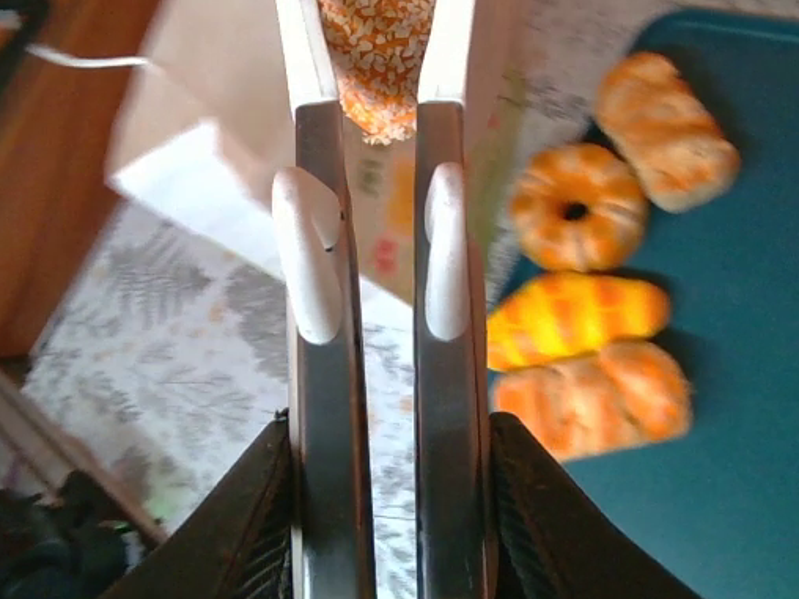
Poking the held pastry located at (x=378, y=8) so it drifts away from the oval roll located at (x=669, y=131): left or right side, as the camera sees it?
Right
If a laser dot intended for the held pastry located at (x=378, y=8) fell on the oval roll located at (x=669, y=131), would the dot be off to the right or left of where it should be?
Right
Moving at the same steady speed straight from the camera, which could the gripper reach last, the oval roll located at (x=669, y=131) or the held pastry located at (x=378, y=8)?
The oval roll
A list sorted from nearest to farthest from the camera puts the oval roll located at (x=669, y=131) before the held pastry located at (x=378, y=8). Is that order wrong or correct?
Wrong
